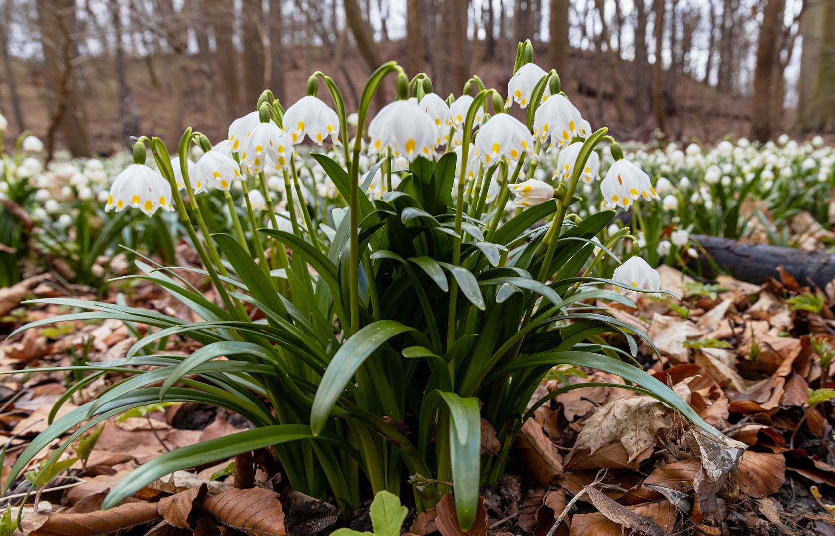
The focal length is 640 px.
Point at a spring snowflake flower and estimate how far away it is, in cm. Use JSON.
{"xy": [403, 131], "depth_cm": 20.0}
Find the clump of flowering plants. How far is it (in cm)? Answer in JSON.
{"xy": [377, 294], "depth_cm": 26.3}
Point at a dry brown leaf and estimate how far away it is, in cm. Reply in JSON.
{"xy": [99, 521], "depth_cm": 27.1}
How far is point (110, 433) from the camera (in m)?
0.38
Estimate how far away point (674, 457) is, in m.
0.29
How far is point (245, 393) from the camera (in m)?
0.28
